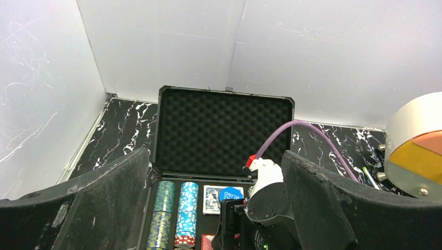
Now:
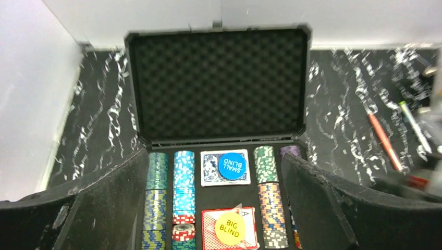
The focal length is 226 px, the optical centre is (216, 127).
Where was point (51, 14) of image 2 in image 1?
[96, 68]
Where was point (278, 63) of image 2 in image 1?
[270, 123]
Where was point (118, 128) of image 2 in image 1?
hidden
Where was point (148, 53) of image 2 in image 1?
[174, 102]
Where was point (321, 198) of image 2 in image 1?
on the gripper
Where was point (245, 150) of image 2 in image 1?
[241, 188]
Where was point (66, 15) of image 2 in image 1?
[107, 70]
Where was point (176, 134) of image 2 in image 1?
[184, 169]
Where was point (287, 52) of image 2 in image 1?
[277, 116]
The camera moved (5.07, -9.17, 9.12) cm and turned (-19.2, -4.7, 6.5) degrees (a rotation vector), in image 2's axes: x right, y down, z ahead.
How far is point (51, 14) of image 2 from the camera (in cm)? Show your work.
Match in image 1: (96, 68)
Lens distortion: small
Corrected for the turn = (96, 68) rotated by (19.2, 4.7, -6.5) degrees = (93, -4)
Disparity in x = 93 - 51 = 42 px
Pixels from centre = 93 - 216 = -123 px
Depth = (focal length * move right - pixels from centre * move ahead) / disparity = (226 * 5.07 - (-123) * 9.12) / 42 = (1145.82 - (-1121.76)) / 42 = 2267.58 / 42 = 54.0 cm
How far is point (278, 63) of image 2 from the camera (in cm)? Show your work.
Match in image 1: (270, 123)
Lens distortion: small
Corrected for the turn = (270, 123) rotated by (19.2, 4.7, -6.5) degrees = (289, 35)
Disparity in y = 35 - 63 = -28 px
Pixels from centre = 35 - 127 = -92 px
Depth = (focal length * move down - pixels from centre * move ahead) / disparity = (226 * (-9.17) - (-92) * 9.12) / (-28) = (-2072.42 - (-839.04)) / (-28) = -1233.38 / (-28) = 44.0 cm
